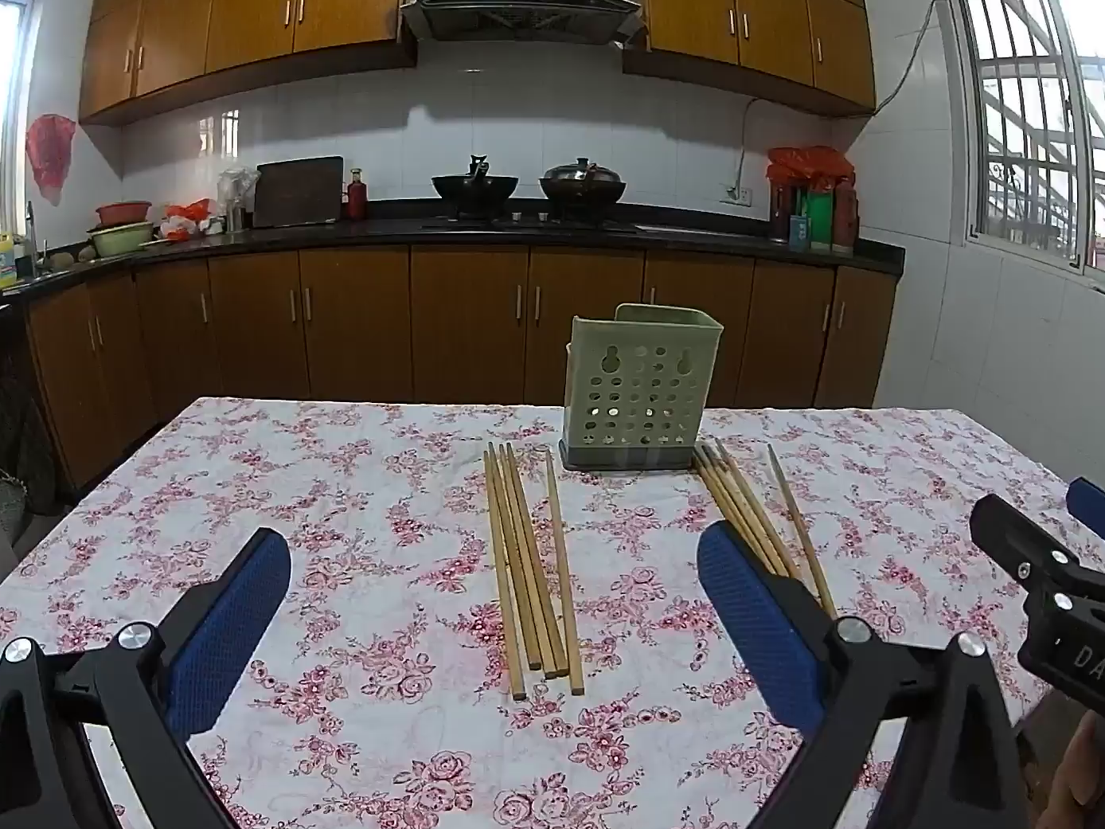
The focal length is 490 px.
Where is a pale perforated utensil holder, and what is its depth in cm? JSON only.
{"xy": [639, 372], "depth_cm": 41.6}
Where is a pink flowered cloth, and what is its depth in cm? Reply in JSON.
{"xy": [374, 753], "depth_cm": 18.8}
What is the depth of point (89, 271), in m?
1.279
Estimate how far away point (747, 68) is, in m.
1.452
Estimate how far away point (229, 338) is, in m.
1.629
